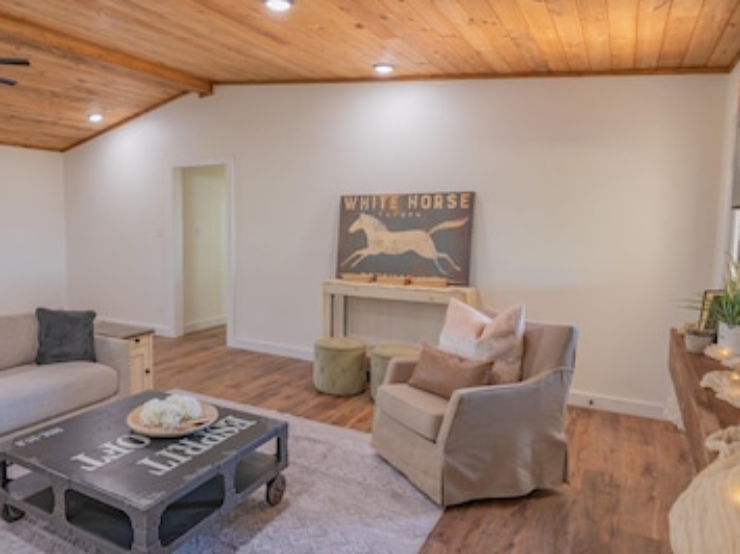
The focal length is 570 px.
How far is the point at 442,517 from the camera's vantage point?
2859 millimetres

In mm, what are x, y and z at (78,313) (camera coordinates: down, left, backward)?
(254, 2013, -3625)

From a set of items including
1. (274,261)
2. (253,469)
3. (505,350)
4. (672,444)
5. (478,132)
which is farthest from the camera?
(274,261)

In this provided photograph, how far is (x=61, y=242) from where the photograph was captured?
6.86m

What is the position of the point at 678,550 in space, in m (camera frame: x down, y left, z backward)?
(0.41, -0.45, -0.97)

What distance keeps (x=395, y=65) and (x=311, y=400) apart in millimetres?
2675

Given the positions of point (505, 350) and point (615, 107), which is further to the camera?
point (615, 107)

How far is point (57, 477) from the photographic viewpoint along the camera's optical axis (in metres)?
2.09

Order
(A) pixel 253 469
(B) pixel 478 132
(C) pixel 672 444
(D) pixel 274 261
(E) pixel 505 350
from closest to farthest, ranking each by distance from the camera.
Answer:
(A) pixel 253 469 < (E) pixel 505 350 < (C) pixel 672 444 < (B) pixel 478 132 < (D) pixel 274 261

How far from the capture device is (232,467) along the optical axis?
2.39 m

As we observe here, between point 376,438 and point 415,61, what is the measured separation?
274cm

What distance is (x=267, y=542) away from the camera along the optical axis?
97.3 inches

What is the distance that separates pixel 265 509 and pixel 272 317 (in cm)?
310

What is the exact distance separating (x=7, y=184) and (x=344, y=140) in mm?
4165

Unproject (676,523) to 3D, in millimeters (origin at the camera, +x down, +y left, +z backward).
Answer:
(380, -456, -996)

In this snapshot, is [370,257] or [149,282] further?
[149,282]

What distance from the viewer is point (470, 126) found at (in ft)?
15.8

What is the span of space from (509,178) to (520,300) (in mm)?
963

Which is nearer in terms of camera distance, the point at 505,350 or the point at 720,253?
the point at 505,350

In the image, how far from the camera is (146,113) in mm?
6060

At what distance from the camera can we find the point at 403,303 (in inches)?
203

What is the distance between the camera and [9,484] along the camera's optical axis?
7.70ft

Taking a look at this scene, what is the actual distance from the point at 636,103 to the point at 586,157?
46cm
